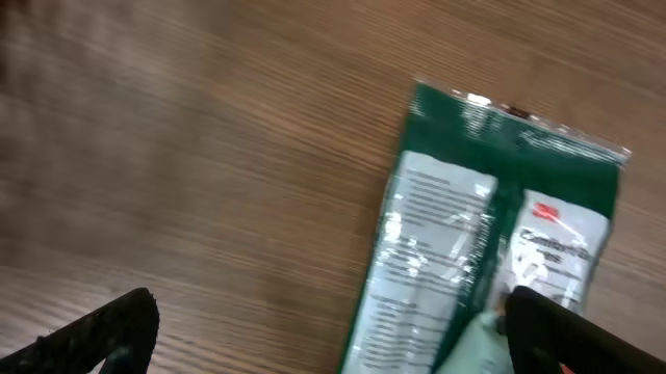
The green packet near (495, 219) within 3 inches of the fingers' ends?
No
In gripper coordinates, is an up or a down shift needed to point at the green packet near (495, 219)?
Down
